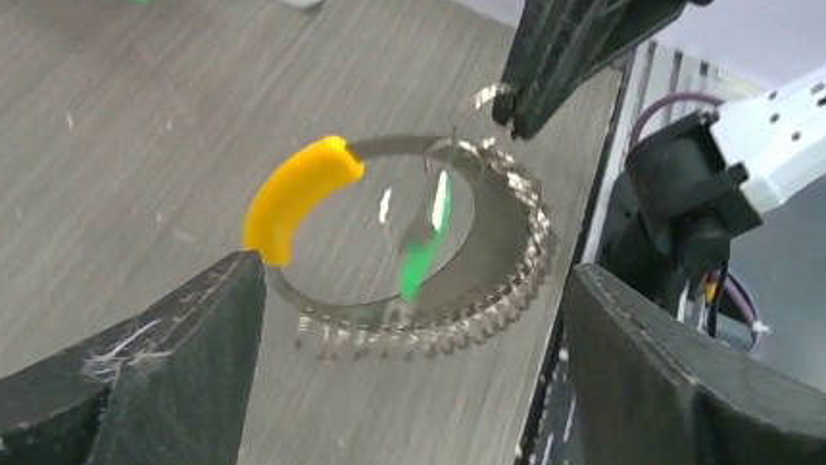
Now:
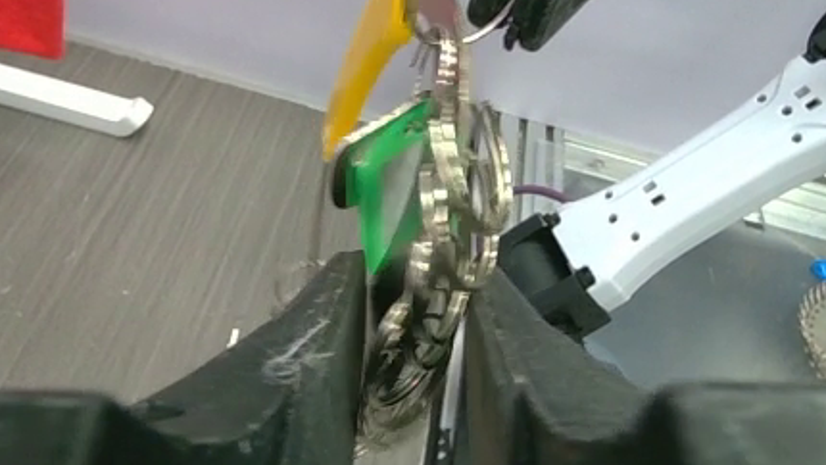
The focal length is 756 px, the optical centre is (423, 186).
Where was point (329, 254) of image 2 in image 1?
[480, 141]
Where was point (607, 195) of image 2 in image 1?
[771, 95]
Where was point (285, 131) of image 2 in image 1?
[448, 27]
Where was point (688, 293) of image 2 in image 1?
out of view
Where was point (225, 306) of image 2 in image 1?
[382, 167]
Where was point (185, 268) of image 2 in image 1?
[347, 130]
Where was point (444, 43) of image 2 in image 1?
moved
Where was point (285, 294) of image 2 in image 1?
[435, 169]
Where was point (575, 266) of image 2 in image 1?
[729, 162]
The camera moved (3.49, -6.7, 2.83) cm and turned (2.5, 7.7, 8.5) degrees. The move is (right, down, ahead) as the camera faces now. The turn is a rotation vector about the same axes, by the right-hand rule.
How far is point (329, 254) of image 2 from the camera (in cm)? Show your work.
Same point in image 1: (480, 141)
Lens distortion: small
With the camera's turn undone = (480, 141) rotated by (-2.5, -7.7, -8.5) degrees = (374, 174)
Shift in y = 174 - 254 = -80 px
Pixels from centre = 174 - 186 = -12 px
Depth = (focal length · move down - pixels from centre · move ahead) / shift = (756 · (-6.7) - (-12) · 2.83) / (-80) = (-5065.2 - (-33.96)) / (-80) = -5031.24 / (-80) = 62.9 cm
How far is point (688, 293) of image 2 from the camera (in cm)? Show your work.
Same point in image 1: out of view, so can't triangulate
Estimated depth ≈ 68.7 cm
